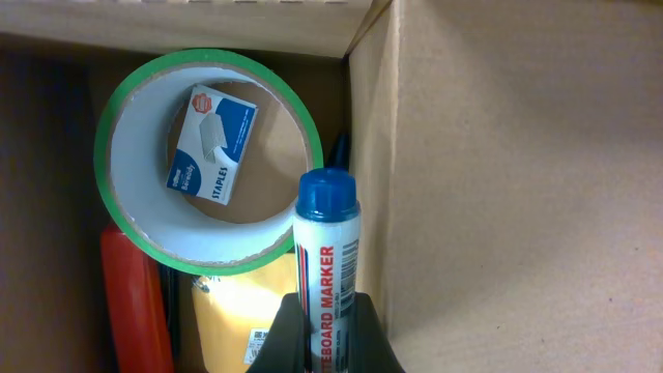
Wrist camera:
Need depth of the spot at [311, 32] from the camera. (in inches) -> 4.0 inches
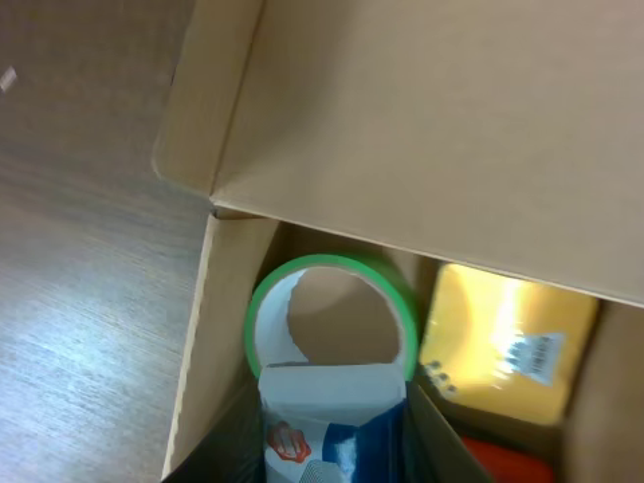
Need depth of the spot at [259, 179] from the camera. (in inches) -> 6.8 inches
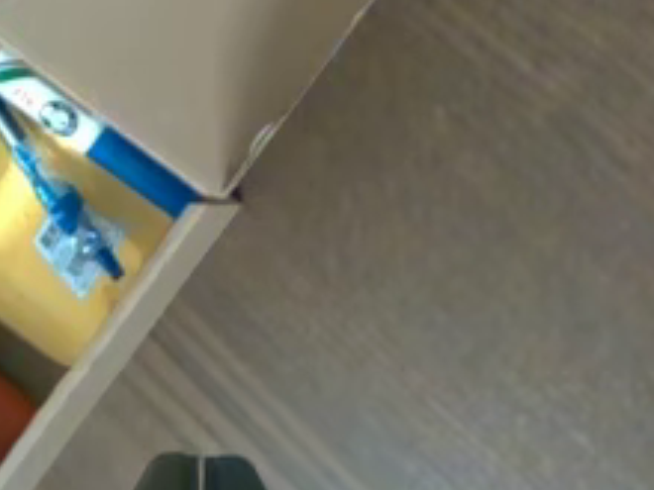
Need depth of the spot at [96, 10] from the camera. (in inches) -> 9.9 inches
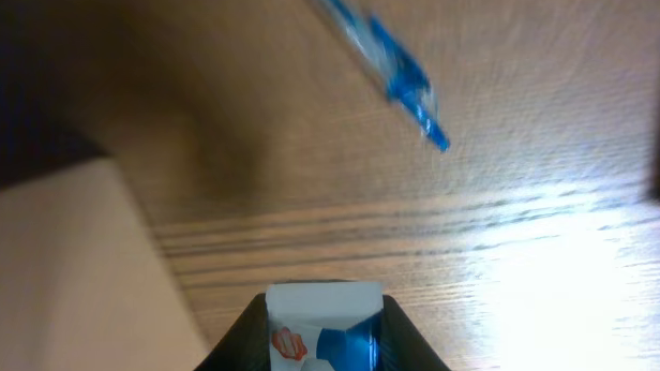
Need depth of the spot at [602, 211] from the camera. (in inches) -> 5.8 inches
